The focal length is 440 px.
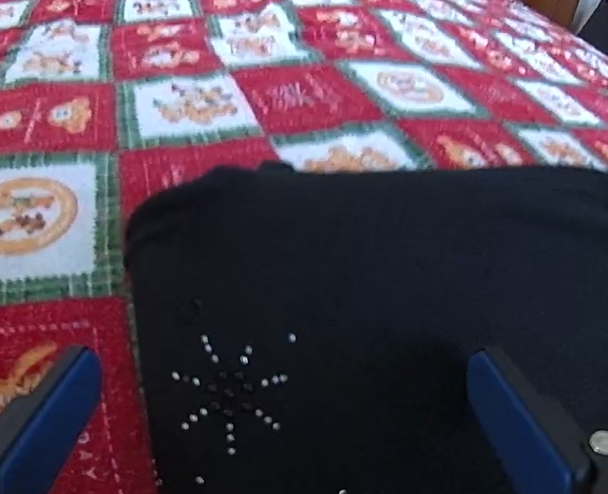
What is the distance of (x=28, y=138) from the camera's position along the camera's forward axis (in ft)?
0.68

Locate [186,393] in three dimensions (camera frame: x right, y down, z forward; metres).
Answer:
(-0.032, 0.042, 0.115)

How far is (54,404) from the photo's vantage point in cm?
8.2

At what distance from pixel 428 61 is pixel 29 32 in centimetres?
38.8

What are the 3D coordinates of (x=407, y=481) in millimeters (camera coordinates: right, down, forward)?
(29, 65, 107)

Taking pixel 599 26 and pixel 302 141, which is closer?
pixel 302 141

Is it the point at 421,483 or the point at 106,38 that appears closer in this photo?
the point at 421,483

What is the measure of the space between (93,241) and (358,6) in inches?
17.18

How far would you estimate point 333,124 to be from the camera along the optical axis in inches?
10.53

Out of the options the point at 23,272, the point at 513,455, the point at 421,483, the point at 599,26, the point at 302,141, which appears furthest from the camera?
the point at 599,26

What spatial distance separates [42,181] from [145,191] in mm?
54

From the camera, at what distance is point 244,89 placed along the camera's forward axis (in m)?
0.29

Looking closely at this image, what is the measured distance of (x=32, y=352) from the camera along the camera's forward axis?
5.02 inches

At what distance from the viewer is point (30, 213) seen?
6.70 inches

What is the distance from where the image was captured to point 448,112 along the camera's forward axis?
29.8 cm

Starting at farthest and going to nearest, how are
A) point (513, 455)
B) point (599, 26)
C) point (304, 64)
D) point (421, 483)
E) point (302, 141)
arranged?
point (599, 26)
point (304, 64)
point (302, 141)
point (421, 483)
point (513, 455)

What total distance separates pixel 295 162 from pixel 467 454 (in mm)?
173

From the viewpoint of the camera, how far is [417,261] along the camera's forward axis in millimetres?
149

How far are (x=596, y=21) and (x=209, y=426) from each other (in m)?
2.60

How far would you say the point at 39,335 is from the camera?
5.22 inches

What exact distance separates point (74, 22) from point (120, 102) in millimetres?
194

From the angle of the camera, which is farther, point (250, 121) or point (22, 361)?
point (250, 121)

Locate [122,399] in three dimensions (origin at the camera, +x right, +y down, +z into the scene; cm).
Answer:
(-5.8, 5.0, 12.7)
